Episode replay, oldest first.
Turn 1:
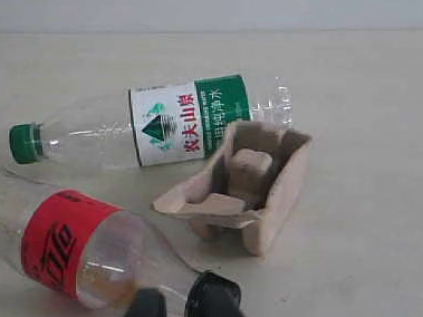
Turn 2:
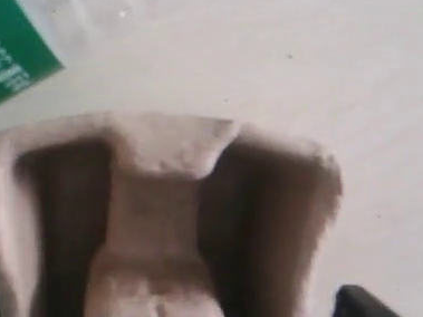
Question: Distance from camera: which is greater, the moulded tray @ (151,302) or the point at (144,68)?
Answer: The point at (144,68)

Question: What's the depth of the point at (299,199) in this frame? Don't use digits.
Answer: One hundred three millimetres

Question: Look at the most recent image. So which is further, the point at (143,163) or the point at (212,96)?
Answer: The point at (212,96)

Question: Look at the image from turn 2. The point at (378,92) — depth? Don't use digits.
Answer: One hundred fifty-one millimetres

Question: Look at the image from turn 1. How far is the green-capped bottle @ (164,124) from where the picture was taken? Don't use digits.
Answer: Four hundred twenty-one millimetres

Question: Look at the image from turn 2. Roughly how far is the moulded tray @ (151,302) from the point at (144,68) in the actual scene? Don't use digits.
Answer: Sixty-five millimetres

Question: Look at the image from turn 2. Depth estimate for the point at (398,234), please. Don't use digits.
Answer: One hundred fifty-five millimetres

